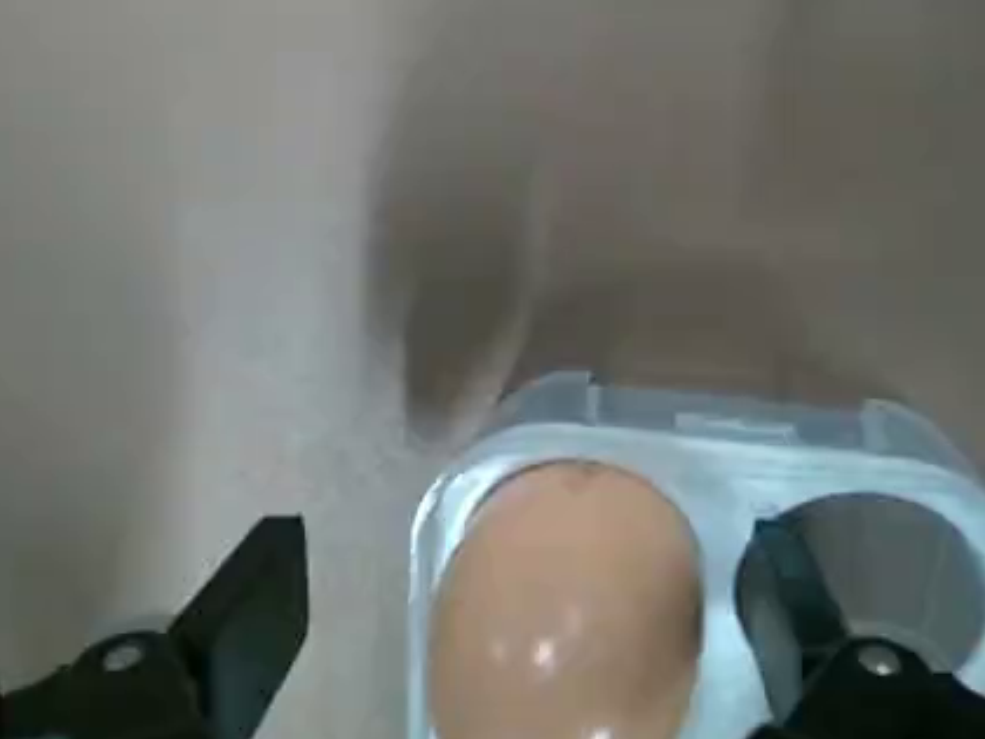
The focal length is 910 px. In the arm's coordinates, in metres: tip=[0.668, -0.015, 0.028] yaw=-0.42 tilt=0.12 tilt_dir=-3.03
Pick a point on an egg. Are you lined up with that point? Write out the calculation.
Egg: at (556, 639)
Going straight down, the gripper lands at: (532, 547)
Gap right in the picture ≈ 0.009 m
Gap up in the picture ≈ 0.004 m
Picture right, in the arm's axes = (cos(yaw), sin(yaw)) = (cos(-0.42), sin(-0.42)) = (0.913, -0.408)
Picture up, in the arm's axes = (-sin(yaw), cos(yaw)) = (0.408, 0.913)
Move = gap right · picture right + gap up · picture up = 0.009 · (0.913, -0.408) + 0.004 · (0.408, 0.913) = (0.010, 0.000) m
Target = tip + move = (0.668, -0.015) + (0.010, 0.000) = (0.678, -0.015) m
Length of the move = √(0.010² + 0.000²) = 0.010 m
Lined up (within 0.02 m)? 0.010 < 0.02, so yes
